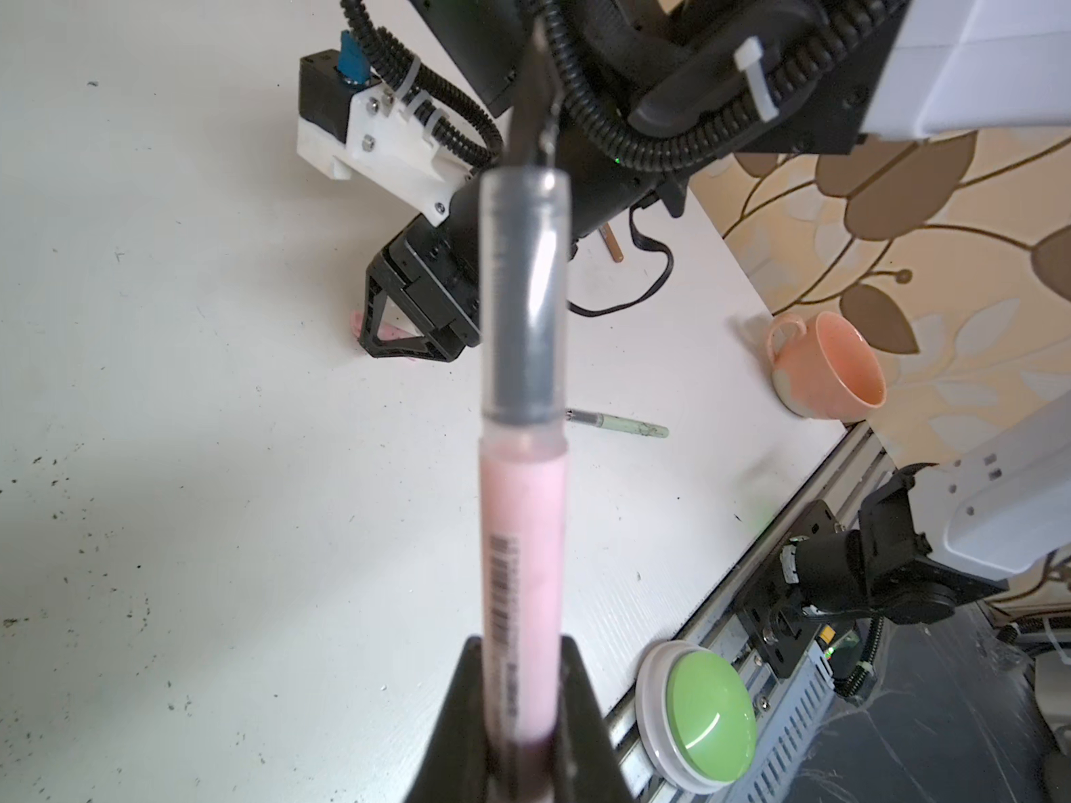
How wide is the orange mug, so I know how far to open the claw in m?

0.129 m

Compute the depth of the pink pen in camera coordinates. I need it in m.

0.048 m

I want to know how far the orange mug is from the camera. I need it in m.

0.495 m

